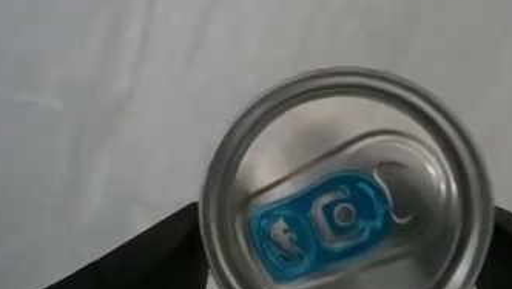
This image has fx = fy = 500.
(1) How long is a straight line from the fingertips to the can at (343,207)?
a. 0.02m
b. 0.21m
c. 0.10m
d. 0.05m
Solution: a
